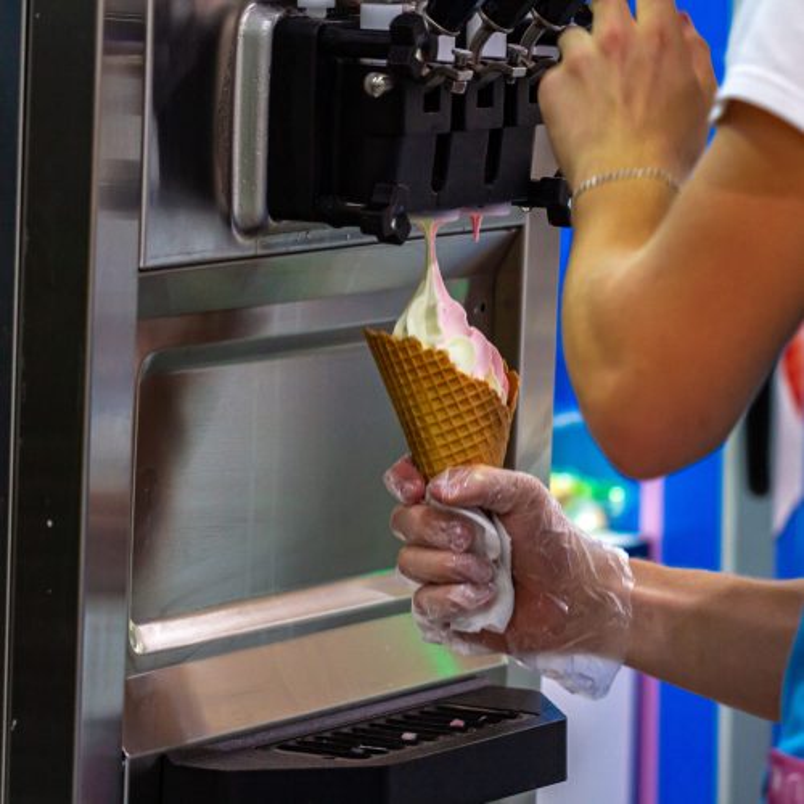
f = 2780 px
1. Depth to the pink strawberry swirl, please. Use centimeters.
184cm
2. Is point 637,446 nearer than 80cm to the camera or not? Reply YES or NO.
NO
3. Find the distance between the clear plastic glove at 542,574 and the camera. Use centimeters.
195cm
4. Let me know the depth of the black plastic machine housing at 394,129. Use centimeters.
176cm
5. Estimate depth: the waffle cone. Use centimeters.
180cm
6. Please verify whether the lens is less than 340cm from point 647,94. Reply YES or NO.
YES
